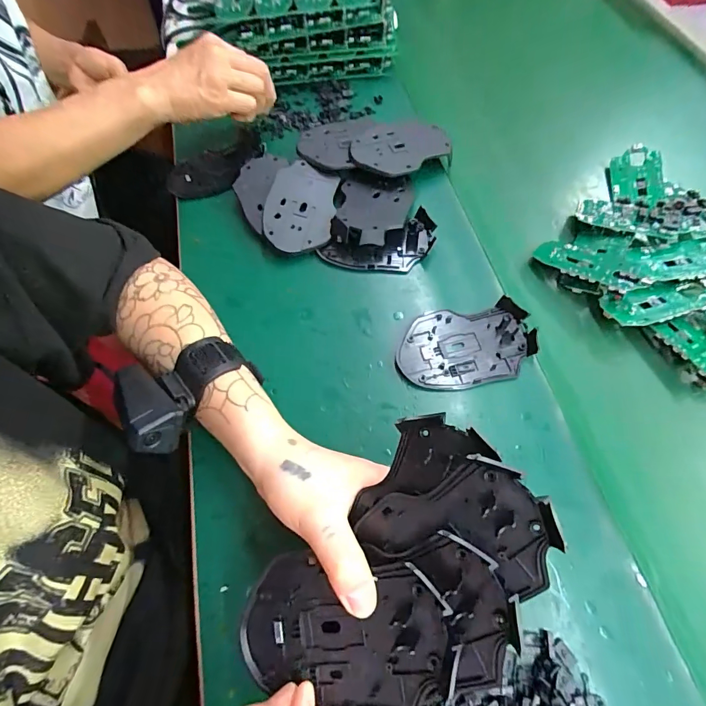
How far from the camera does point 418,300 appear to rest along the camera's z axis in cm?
36.8

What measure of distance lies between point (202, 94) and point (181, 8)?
362 mm

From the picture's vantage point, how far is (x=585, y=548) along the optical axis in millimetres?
274

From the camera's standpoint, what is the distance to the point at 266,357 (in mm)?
353

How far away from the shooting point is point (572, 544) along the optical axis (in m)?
0.275

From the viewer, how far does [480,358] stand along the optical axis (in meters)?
0.339

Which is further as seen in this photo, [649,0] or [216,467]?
[649,0]

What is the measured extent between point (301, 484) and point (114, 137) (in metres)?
0.401

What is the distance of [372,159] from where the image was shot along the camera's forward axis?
41.3cm

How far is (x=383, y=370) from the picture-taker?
34.3cm

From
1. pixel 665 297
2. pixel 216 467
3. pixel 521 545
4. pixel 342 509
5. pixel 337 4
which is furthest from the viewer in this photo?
pixel 337 4

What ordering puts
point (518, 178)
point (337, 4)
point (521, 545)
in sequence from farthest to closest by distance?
point (518, 178), point (337, 4), point (521, 545)

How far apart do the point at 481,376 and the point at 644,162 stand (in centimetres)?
32.8

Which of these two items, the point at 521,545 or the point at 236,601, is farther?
the point at 236,601

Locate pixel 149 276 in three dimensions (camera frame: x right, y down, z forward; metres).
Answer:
(-0.161, -0.060, 0.315)

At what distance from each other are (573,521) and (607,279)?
0.206m

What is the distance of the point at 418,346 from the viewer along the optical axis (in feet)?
1.134

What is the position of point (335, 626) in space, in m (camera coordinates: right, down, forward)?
(-0.009, 0.143, 0.207)

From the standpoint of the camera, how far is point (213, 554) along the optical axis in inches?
11.49

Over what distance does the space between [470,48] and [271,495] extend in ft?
3.116

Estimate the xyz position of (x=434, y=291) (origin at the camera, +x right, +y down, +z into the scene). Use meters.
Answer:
(0.076, -0.057, 0.371)

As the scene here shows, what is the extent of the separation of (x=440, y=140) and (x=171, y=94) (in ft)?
0.914

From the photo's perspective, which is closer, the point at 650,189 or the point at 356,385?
the point at 356,385
